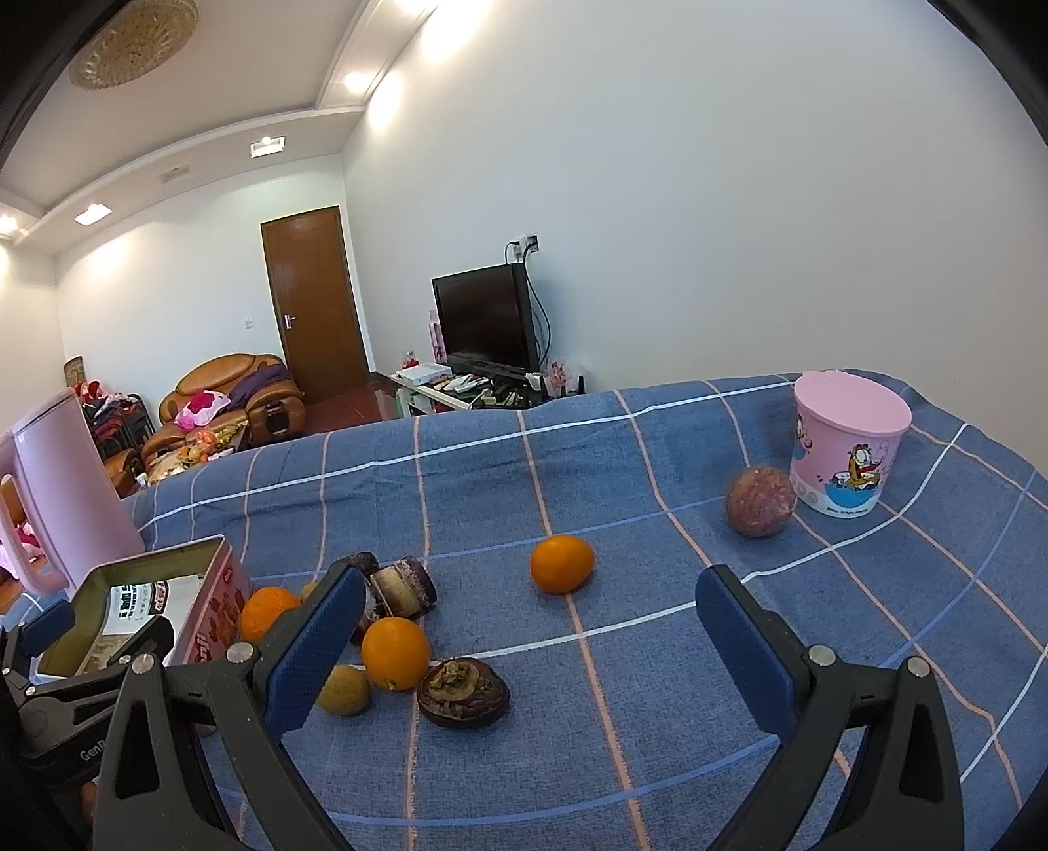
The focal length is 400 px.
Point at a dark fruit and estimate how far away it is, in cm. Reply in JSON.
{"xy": [762, 501], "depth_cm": 22.4}
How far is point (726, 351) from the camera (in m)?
1.02
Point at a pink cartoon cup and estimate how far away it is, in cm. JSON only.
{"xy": [853, 421], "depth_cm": 20.5}
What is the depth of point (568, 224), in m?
1.31
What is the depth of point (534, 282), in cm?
159.3
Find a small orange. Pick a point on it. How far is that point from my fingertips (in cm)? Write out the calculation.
Where the fingertips would meet: at (531, 562), depth ≈ 12.9 cm
Small orange: at (562, 562), depth ≈ 22.2 cm
Ahead = object depth - fingertip depth = 22.2 - 12.9 = 9.3 cm
Right of the fingertips ≈ 1.8 cm
Down from the fingertips ≈ 2.7 cm
Straight-line distance = sqrt(ahead^2 + right^2 + down^2) = sqrt(9.3^2 + 1.8^2 + 2.7^2) = 9.8 cm
